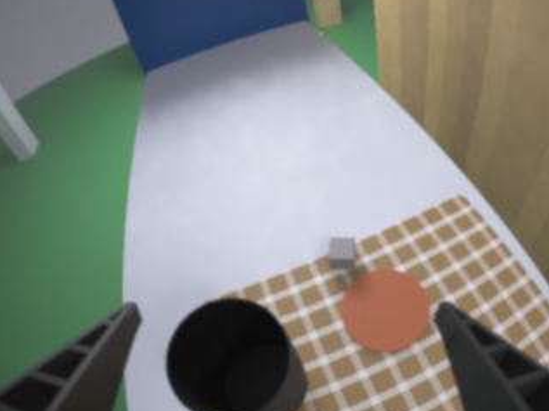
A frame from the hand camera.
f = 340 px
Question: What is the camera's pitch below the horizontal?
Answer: 48°

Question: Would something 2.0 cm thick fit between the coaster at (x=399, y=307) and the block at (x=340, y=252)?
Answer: no

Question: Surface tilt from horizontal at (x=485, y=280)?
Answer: 0°

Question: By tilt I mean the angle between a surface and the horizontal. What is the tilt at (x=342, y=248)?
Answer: 1°

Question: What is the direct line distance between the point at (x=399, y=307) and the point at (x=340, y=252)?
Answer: 8.9 cm

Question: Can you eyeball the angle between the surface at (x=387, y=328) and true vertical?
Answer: 90°

